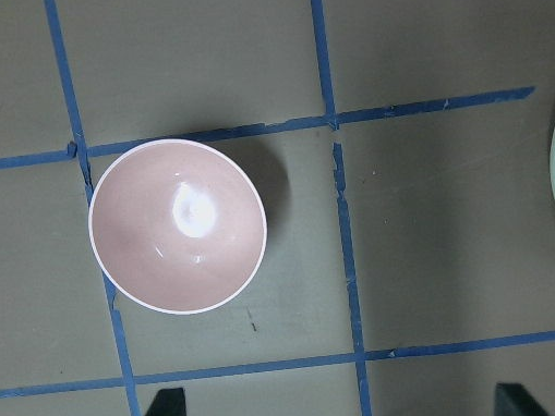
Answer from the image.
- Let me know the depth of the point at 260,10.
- 453 millimetres.
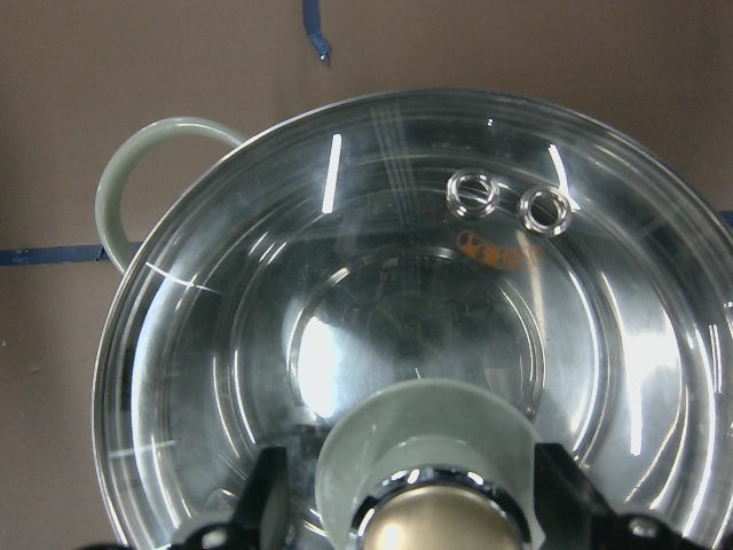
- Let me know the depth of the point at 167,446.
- 203 millimetres.
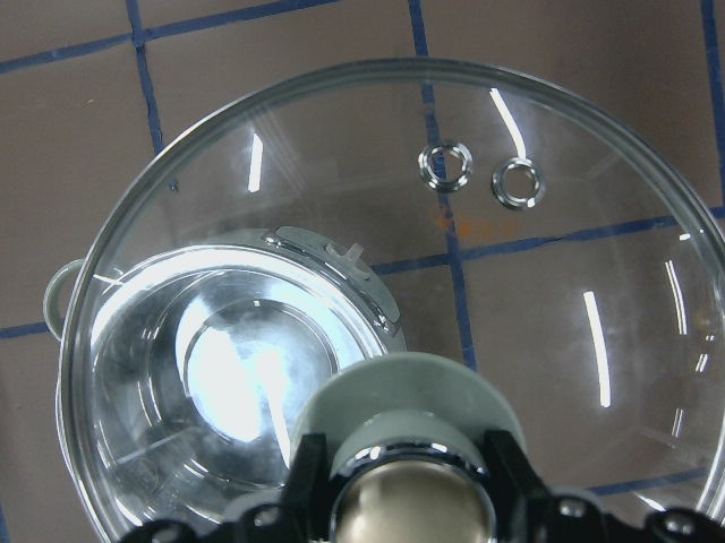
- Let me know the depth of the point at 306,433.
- 153 millimetres.
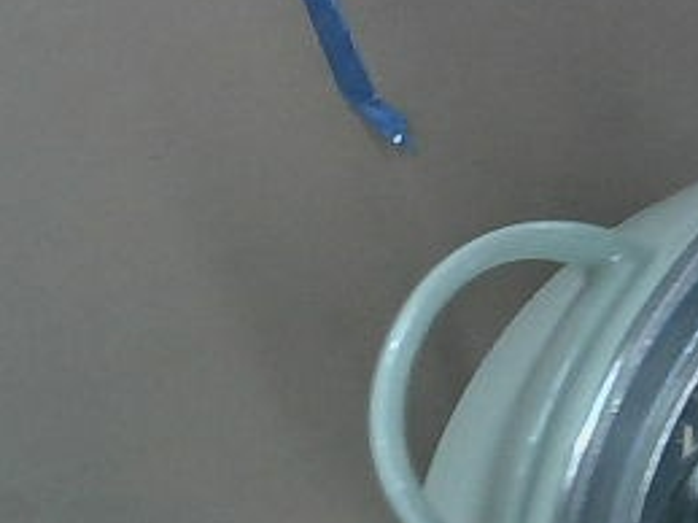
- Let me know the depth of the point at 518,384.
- 250 millimetres.
